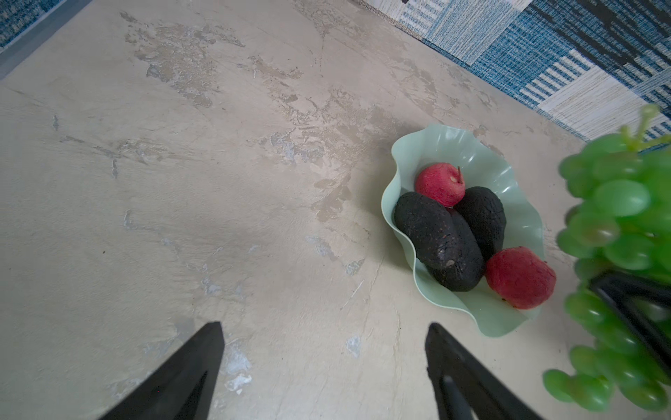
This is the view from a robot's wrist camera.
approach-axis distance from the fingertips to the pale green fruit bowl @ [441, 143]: 0.245 m
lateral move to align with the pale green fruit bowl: Right by 0.159 m
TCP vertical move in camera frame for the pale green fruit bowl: Up
